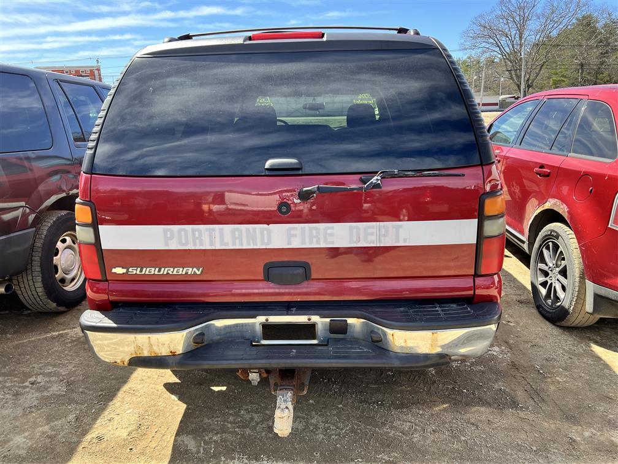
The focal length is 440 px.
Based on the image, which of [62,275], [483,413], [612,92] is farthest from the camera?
[62,275]

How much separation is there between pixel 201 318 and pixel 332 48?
1.49m

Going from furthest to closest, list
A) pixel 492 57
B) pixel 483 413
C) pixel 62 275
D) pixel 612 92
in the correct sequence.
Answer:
pixel 492 57 > pixel 62 275 > pixel 612 92 > pixel 483 413

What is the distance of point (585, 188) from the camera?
3.19 m

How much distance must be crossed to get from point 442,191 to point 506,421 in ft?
4.83

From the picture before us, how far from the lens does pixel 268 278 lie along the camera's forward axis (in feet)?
6.98

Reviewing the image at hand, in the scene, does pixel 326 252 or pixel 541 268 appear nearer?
pixel 326 252

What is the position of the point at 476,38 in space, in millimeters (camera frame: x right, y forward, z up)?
(20350, 53031, 23487)

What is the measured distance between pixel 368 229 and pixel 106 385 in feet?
6.99

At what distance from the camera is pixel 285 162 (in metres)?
2.03

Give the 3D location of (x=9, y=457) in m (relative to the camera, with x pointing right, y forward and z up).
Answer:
(-1.60, 2.33, -1.20)

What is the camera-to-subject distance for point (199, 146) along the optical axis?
2088 mm

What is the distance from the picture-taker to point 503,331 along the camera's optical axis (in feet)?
11.6

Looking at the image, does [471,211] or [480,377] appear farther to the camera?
[480,377]

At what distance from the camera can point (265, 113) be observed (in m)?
2.14

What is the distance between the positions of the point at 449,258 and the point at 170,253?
1.35m

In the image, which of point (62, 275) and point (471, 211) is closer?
point (471, 211)

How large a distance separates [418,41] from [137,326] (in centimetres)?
199

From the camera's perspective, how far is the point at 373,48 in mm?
2193

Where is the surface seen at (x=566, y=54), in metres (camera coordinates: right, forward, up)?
(30.42, 51.38, 20.87)

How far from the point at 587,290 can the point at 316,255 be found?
2.31 meters

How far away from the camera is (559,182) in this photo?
355cm

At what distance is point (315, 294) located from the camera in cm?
215
